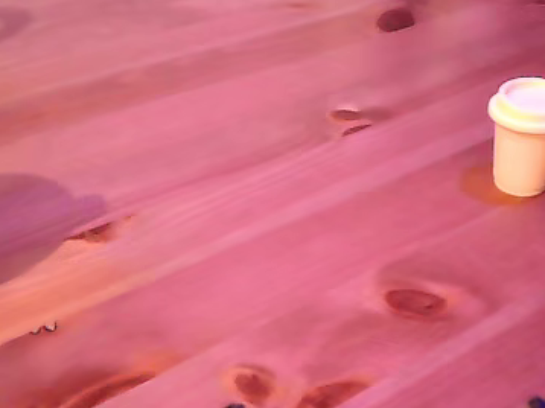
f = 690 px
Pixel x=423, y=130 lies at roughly 14 in from the camera.
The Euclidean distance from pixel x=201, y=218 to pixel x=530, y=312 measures 6 in.
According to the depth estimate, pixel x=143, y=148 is 14 in from the camera.
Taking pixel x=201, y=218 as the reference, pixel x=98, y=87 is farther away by 4 in.
